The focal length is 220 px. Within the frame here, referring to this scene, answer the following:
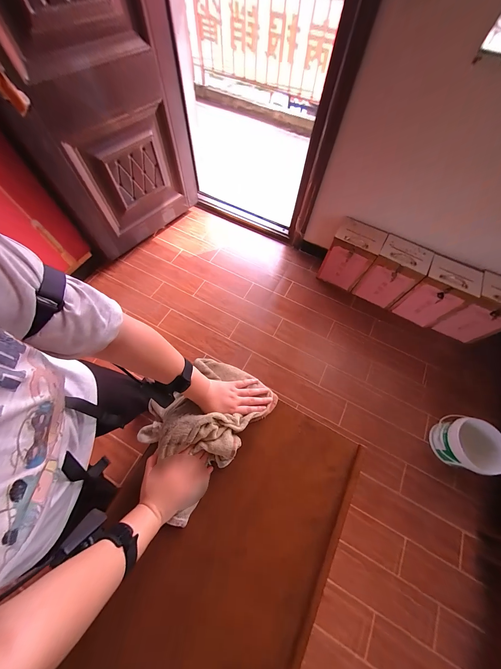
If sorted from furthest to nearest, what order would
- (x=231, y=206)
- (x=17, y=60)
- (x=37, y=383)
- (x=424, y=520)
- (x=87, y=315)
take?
(x=231, y=206) → (x=424, y=520) → (x=17, y=60) → (x=87, y=315) → (x=37, y=383)

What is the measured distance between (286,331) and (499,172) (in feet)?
4.440

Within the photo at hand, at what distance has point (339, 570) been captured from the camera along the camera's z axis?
0.951 m

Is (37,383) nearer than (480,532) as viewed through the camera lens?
Yes

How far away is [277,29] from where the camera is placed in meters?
1.573

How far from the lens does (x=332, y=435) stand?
0.479 metres

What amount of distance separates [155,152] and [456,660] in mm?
2763

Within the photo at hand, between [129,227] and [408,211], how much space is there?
190.4 cm

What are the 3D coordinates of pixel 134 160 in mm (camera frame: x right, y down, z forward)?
(-638, -962, 1236)

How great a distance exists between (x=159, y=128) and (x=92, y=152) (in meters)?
0.422

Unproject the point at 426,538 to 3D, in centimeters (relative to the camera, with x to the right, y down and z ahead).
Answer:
(80.1, 92.5, 101.8)

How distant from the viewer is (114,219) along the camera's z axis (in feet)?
4.457

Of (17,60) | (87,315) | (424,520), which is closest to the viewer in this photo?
(87,315)

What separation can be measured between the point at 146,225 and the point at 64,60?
2.311 feet

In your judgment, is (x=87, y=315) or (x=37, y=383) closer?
(x=37, y=383)

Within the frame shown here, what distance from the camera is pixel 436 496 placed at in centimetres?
107.8

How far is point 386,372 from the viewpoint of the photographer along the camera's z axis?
1320 mm

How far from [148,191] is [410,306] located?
1759 millimetres

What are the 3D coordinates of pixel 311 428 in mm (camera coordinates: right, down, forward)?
(133, 206, 490)

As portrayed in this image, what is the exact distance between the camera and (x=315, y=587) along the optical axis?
37.9 centimetres

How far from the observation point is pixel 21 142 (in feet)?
3.126

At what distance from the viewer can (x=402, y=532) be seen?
1.022 metres

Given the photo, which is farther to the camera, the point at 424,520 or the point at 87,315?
the point at 424,520
